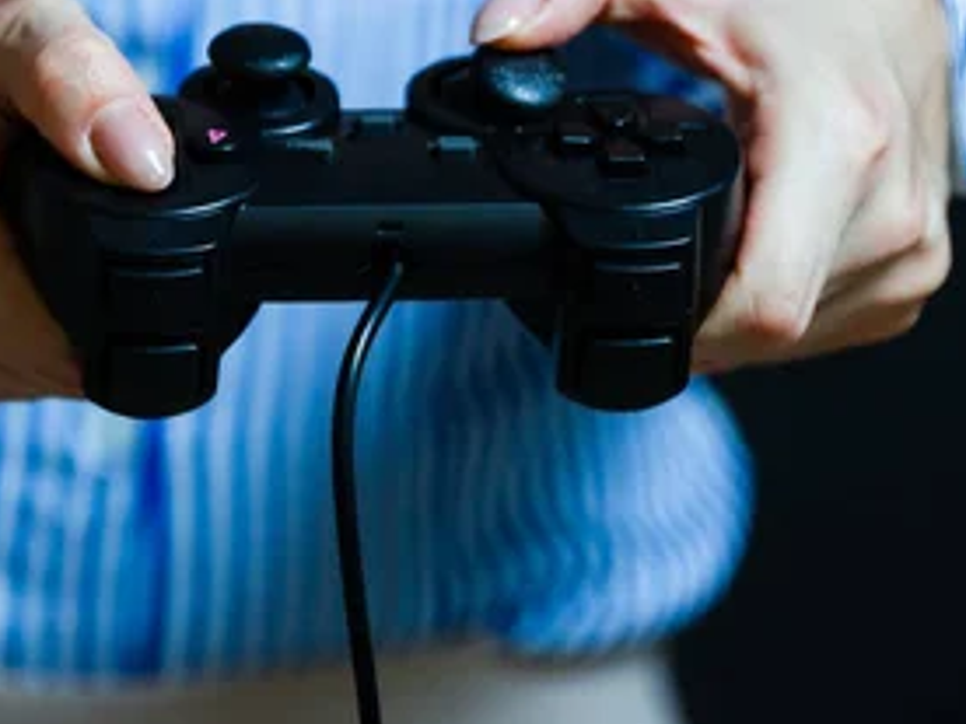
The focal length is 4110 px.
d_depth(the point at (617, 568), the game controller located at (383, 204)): 0.260 meters.
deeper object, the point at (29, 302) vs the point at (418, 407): The point at (418, 407).
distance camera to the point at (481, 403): 1.123 meters.
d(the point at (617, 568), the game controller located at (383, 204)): 0.285 meters.
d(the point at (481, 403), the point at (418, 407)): 0.019 meters.
